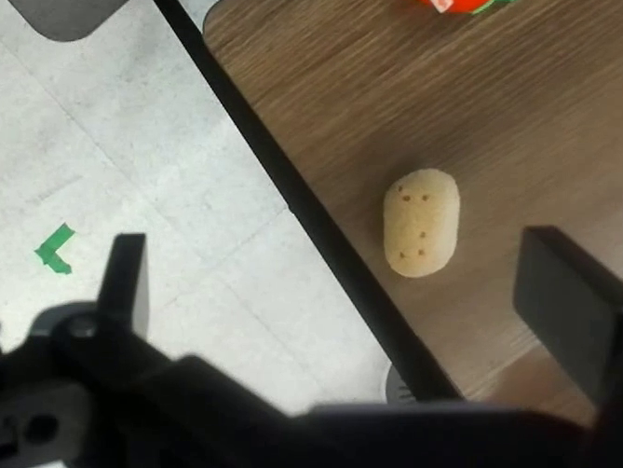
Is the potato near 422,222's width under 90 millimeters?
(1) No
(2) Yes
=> 2
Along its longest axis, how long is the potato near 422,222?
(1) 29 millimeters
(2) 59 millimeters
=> 2
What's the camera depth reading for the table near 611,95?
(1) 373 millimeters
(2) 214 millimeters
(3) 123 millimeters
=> 1
